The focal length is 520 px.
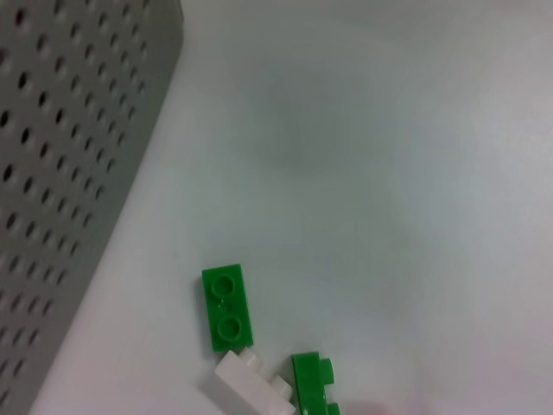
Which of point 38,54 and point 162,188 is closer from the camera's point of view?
point 38,54

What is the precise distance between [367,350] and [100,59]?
14.4 centimetres

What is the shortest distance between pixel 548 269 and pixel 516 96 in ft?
0.251

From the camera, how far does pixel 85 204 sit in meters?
0.181

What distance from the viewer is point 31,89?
0.130m

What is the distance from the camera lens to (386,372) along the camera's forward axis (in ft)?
0.680

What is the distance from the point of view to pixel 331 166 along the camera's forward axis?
22.9 cm

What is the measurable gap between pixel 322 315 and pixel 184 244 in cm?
6.5

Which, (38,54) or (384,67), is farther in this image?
(384,67)

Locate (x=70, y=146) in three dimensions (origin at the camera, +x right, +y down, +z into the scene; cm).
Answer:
(-5.9, -1.9, 15.7)

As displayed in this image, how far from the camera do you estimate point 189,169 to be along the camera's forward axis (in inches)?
9.07

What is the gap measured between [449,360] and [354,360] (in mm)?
37

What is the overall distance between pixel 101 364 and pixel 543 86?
0.222 meters

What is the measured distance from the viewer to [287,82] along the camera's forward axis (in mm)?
239

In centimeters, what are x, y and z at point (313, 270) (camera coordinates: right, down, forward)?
(1.7, 2.5, 21.8)

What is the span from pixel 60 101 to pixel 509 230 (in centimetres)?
17.7

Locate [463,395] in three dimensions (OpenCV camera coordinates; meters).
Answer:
(0.074, 0.071, 0.204)

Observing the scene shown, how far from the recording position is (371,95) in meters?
0.236

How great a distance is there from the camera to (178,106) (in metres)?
0.238

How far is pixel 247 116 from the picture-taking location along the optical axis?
23.6cm
